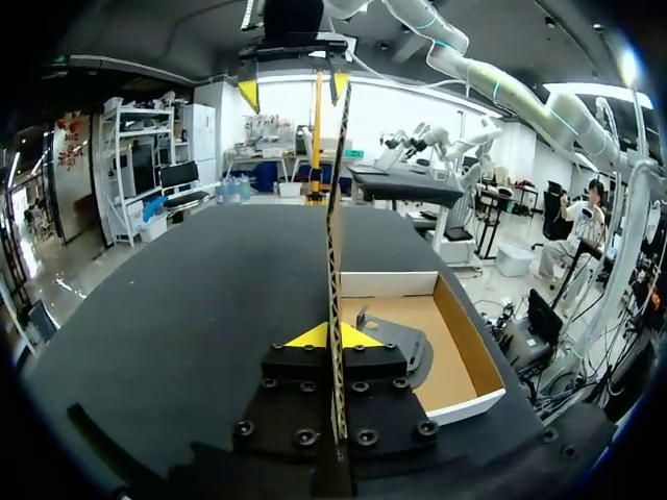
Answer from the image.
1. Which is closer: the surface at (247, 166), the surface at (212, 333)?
surface at (212, 333)
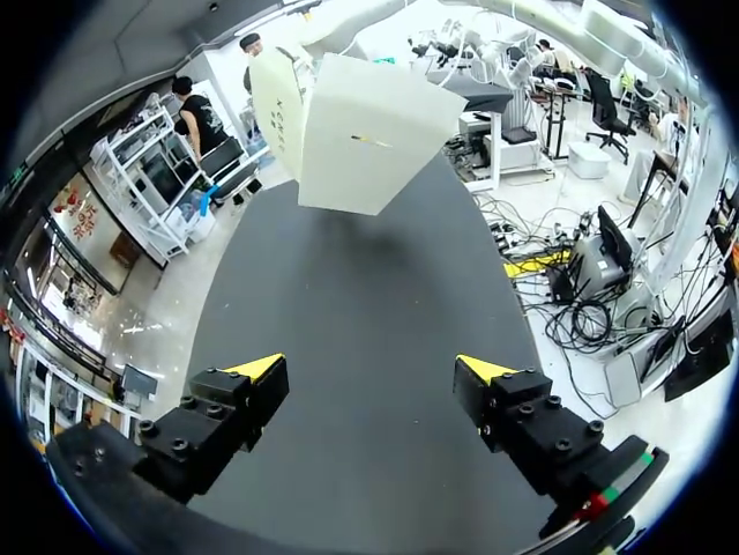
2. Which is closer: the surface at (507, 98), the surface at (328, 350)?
surface at (328, 350)
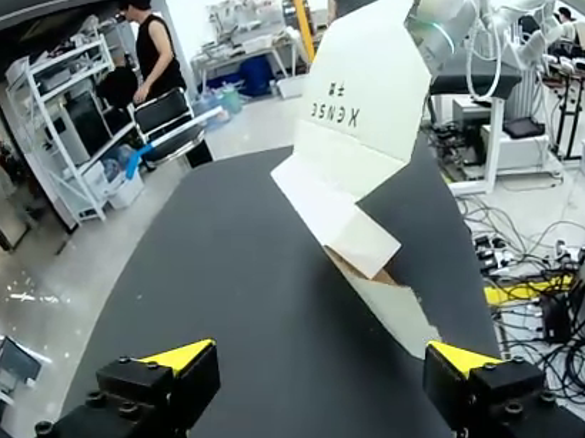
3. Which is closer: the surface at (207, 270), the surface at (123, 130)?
surface at (207, 270)
